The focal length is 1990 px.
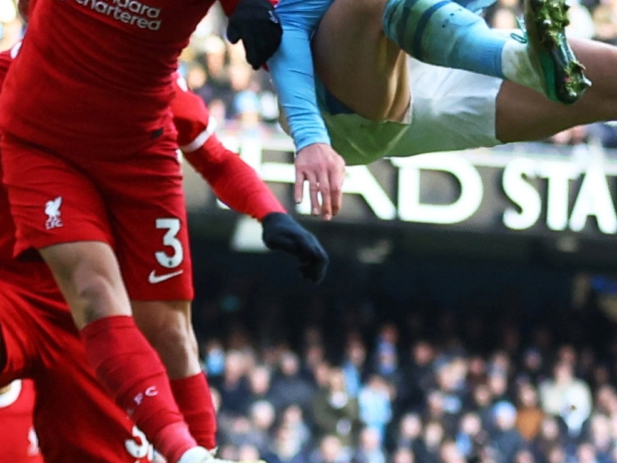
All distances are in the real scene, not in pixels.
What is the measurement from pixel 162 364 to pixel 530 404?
957 cm

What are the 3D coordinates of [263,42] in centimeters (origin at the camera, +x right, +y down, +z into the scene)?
(-14, -57, 599)

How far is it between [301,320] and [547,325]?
7.72ft

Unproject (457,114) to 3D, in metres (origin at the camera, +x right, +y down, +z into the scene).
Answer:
(0.49, -0.38, 6.51)

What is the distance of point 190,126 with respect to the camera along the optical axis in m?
6.94

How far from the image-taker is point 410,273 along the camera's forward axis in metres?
17.7

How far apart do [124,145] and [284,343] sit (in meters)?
9.35

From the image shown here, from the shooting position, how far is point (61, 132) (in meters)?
6.35

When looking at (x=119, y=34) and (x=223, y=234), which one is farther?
(x=223, y=234)

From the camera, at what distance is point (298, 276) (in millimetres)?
17952

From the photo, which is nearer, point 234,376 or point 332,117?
point 332,117

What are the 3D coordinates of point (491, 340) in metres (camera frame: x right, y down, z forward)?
(1.51, 0.90, 16.48)

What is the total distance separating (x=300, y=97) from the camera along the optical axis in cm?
602

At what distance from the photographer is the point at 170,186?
661cm

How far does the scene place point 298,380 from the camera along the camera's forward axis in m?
15.0

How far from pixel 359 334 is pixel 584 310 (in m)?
2.45

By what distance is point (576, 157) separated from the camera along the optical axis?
1586 centimetres

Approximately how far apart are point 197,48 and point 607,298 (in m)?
5.27

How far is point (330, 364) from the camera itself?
15.7m

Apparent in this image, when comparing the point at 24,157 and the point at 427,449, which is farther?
the point at 427,449

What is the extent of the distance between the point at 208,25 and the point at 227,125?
104 cm
